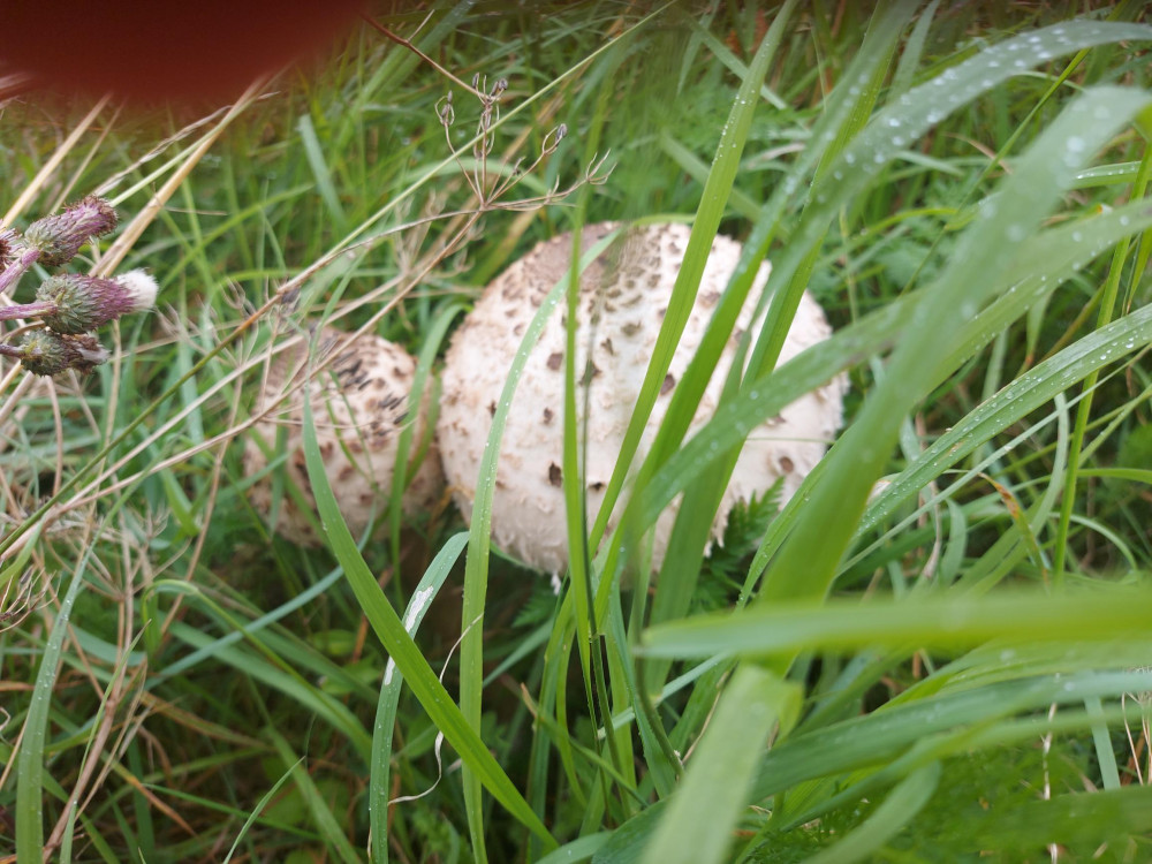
Does the point at (x=551, y=416) or the green grass blade at (x=408, y=646) sit farther from the camera?
Given the point at (x=551, y=416) and the green grass blade at (x=408, y=646), the farther one from the lens is the point at (x=551, y=416).
What's the straight distance from the green grass blade at (x=408, y=646) over to the thistle flower at (x=93, y=300)? Use centimetres.
Going straight from the green grass blade at (x=408, y=646) to the thistle flower at (x=93, y=300) covers 9.5 cm.
How far is the thistle flower at (x=93, y=300) from me, looking through this camera? Use centimetres.
The depth of the thistle flower at (x=93, y=300) is 19.1 cm.
The point at (x=656, y=290): how much farther than the point at (x=256, y=5)? Use centimetres.
How much farther the point at (x=656, y=290) is than the point at (x=256, y=5) from the camera: 8.4 cm.
What is the depth value of the point at (x=81, y=353)? Use centimetres.
The point at (x=81, y=353) lies at roughly 19.4 cm from the camera.
What's the 3D distance the point at (x=81, y=353) to the point at (x=256, y=5)? Use centimetres.
In the real scene, the point at (x=81, y=353) and the point at (x=256, y=5) are separated by 8.4 cm, point to point.
